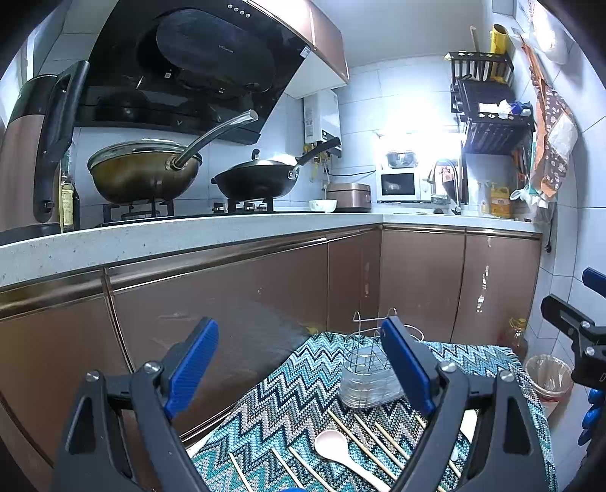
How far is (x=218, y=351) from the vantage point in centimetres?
36.8

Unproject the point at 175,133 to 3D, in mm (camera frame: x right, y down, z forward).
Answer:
(-509, -499, 766)

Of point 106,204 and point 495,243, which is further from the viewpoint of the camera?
point 495,243

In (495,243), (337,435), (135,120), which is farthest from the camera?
(495,243)

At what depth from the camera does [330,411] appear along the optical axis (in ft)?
1.125

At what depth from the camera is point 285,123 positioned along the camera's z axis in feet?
4.352

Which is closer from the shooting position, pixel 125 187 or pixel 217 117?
pixel 125 187

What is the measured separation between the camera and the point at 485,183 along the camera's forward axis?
45.08 inches

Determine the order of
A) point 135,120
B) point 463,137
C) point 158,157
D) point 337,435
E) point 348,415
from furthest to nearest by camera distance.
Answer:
point 463,137, point 135,120, point 158,157, point 348,415, point 337,435

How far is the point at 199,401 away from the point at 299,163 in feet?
2.378

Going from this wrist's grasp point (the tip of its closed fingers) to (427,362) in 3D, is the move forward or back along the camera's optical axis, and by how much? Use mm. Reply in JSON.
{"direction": "back", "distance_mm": 53}

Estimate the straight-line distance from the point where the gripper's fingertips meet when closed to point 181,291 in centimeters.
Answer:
24.9

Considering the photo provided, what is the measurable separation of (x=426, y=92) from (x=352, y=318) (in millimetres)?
1725

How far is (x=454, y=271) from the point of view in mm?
955

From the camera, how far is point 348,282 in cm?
82.2

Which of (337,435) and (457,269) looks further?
(457,269)

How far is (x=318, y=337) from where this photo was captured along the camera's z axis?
613 mm

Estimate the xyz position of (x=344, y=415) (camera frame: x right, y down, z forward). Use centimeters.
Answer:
(7.9, 28.1, 33.2)

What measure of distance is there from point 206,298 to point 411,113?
183.8 centimetres

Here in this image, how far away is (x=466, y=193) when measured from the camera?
4.112 feet

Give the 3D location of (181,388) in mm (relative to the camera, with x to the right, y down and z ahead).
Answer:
(-47, 53, 72)

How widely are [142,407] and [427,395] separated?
0.330 ft

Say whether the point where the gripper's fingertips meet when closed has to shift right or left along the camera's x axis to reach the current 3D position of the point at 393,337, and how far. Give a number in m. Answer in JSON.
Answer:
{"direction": "right", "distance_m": 0.047}

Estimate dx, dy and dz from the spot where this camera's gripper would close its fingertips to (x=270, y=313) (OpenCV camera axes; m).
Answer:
(-0.061, 0.089, 0.350)

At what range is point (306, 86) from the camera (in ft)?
3.912

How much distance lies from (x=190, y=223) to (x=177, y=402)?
28.5 centimetres

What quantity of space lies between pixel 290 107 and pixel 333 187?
64.2cm
